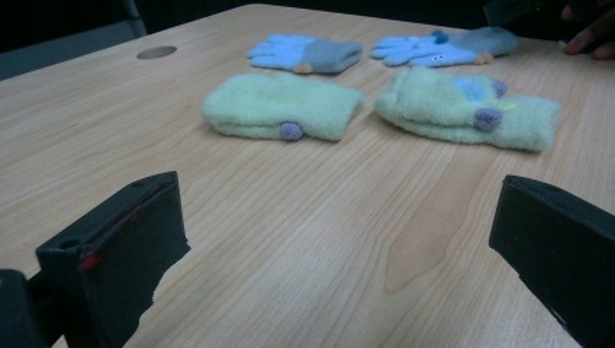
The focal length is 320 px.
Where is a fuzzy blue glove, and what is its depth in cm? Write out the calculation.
Location: (441, 48)
Edges: (371, 52), (516, 43)
Apparent span = √((516 - 371)² + (52 - 43)²) = 145 px
Physical span ≈ 14.4 cm
Depth = focal length × physical span / apparent span = 320 × 14.4 / 145 = 31.8 cm
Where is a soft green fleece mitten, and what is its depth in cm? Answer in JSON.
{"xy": [447, 106], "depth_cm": 21.1}
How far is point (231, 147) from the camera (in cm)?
22.7
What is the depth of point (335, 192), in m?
0.185
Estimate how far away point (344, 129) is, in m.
0.218
